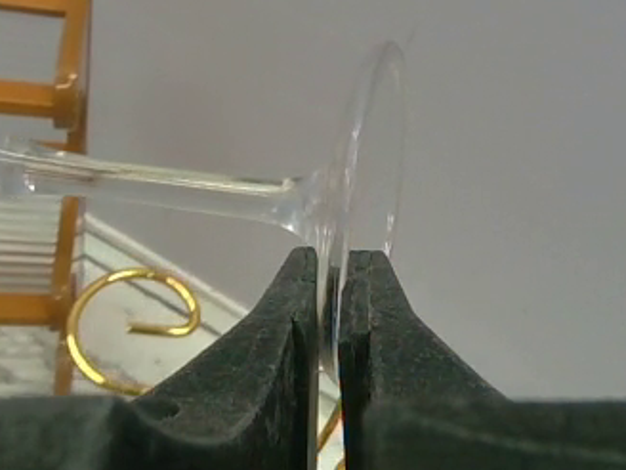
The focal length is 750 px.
**Question:** Any idea how far the surface at (390, 300) is from the surface at (432, 350) in inches?
**Answer:** About 0.8 inches.

**Question:** Range to the surface at (449, 94) in inches?
**Answer:** About 17.8 inches.

**Question:** Now determine: the surface at (476, 213) or the surface at (390, 300), which is farther from the camera?
**Answer:** The surface at (476, 213).

**Question:** Give me the direct distance from the surface at (449, 94) to the surface at (476, 213). Report lengths in inches.
**Answer:** About 3.6 inches.

**Question:** From the viewpoint of this shot, is the surface at (432, 350) under 2 inches away?
**Answer:** No.

**Question:** How far away from the viewer does the surface at (98, 230) sit in inches?
**Answer:** About 27.6 inches.

**Question:** What's the distance from my viewpoint to the surface at (313, 321) in inches?
**Answer:** About 4.2 inches.

**Question:** What's the distance from my viewpoint to the surface at (439, 205) in inches?
**Answer:** About 20.2 inches.

